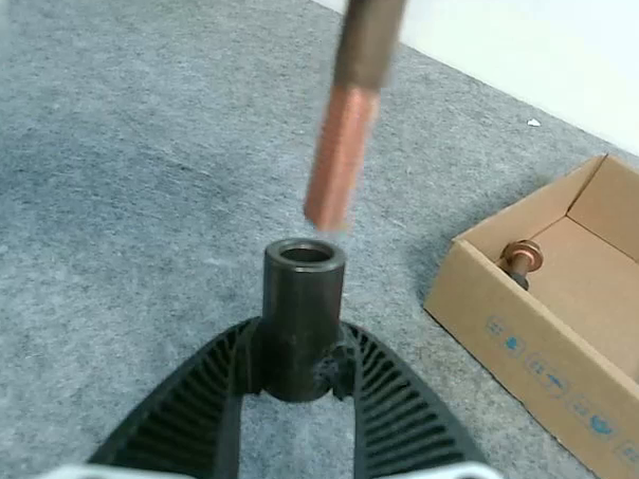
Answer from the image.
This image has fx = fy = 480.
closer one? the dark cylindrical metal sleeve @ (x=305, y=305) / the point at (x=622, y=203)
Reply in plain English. Comparing the dark cylindrical metal sleeve @ (x=305, y=305) with the point at (x=622, y=203), the nearer to the camera is the dark cylindrical metal sleeve @ (x=305, y=305).
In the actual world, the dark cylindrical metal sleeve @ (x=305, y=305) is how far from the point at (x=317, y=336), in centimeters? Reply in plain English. The segment joining the dark cylindrical metal sleeve @ (x=305, y=305) and the point at (x=317, y=336) has a length of 0.9cm.
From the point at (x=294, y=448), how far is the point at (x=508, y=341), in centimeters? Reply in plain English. In the real scene, the point at (x=294, y=448) and the point at (x=508, y=341) are separated by 10.3cm, point to point.
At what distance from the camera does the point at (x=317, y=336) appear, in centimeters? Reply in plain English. The point at (x=317, y=336) appears at a camera distance of 10.8cm.
